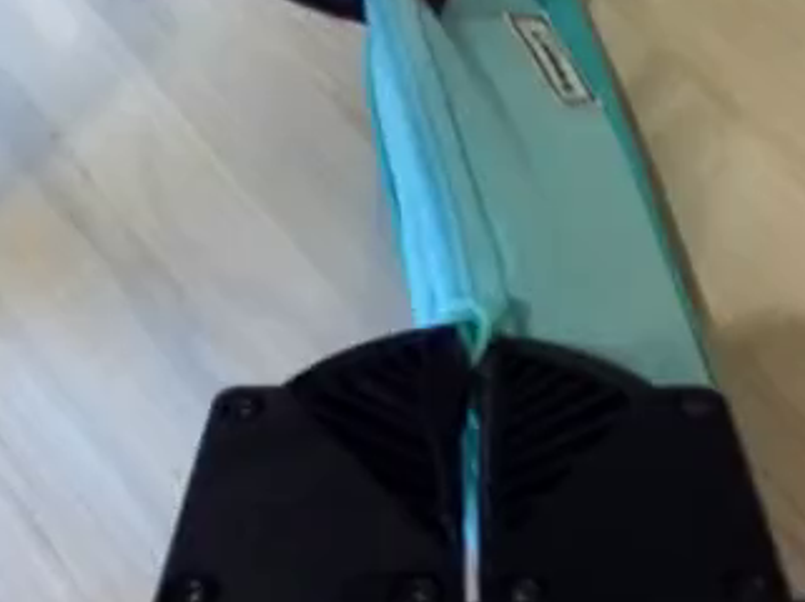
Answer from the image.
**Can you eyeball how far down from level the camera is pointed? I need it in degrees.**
69 degrees.

